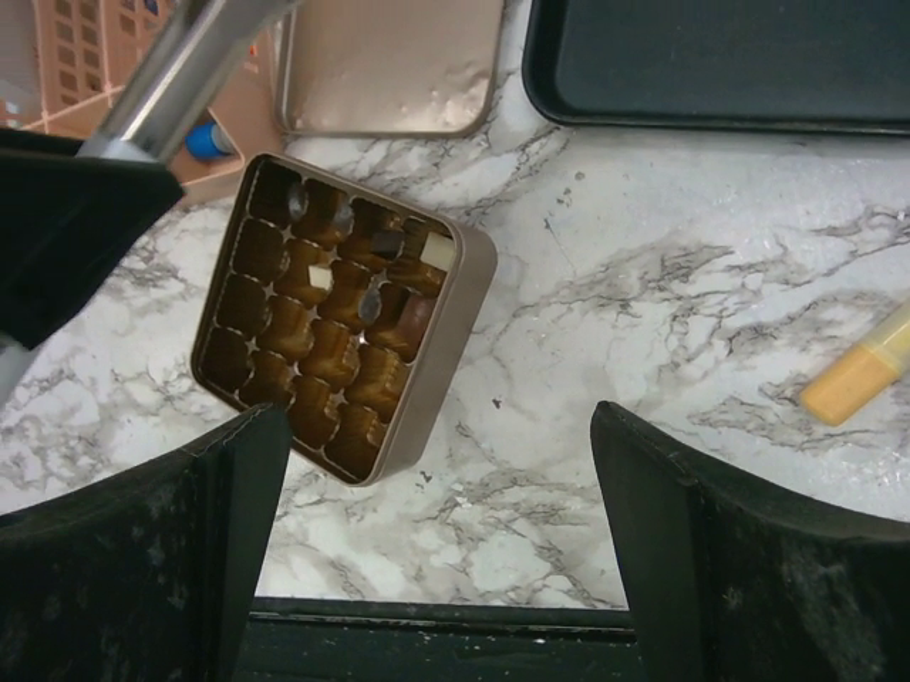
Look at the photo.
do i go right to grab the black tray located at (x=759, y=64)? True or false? true
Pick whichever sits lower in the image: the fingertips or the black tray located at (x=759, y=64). the fingertips
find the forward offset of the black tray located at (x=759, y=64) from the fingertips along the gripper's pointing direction 0.234 m
